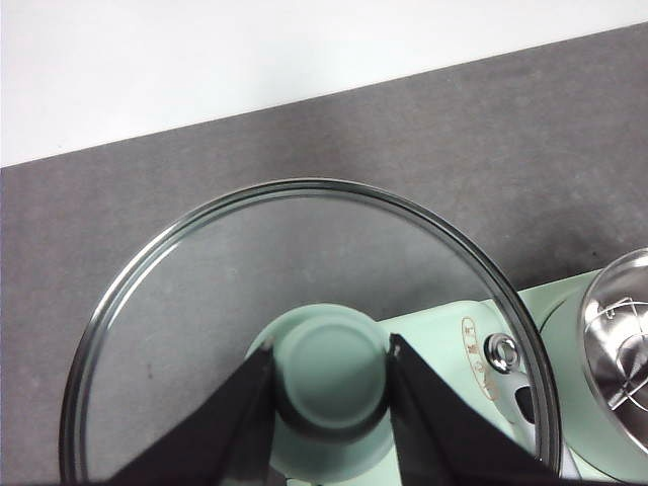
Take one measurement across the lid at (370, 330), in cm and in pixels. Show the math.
Actual span ≈ 14.9 cm
Edge pixels: (86, 330), (536, 330)
Span in the image = 536 - 86 = 450 px
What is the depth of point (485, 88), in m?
0.57
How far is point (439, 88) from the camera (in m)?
0.57
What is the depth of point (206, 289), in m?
0.47
